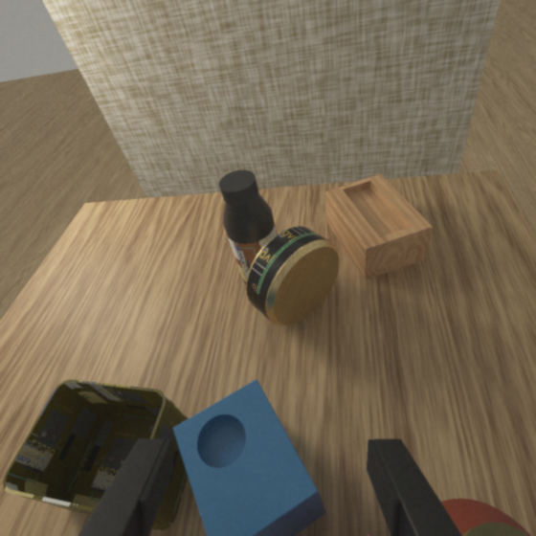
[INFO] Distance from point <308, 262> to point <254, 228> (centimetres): 5.4 centimetres
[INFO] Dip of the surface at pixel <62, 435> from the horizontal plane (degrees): 90 deg
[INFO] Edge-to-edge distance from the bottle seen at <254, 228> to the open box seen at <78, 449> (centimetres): 13.4 centimetres
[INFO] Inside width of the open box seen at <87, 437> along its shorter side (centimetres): 6.6 centimetres
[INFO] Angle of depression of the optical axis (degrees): 47 deg
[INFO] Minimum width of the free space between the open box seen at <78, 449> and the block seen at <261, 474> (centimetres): 1.1 centimetres
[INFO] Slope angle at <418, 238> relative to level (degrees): 90 deg
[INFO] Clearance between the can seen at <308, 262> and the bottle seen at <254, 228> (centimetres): 1.3 centimetres
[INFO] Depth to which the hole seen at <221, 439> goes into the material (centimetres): 0.9 centimetres
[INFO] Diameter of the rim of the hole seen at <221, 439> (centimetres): 2.9 centimetres
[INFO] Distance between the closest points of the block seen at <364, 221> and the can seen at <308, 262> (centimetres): 2.5 centimetres
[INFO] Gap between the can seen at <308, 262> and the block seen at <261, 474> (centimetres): 6.6 centimetres
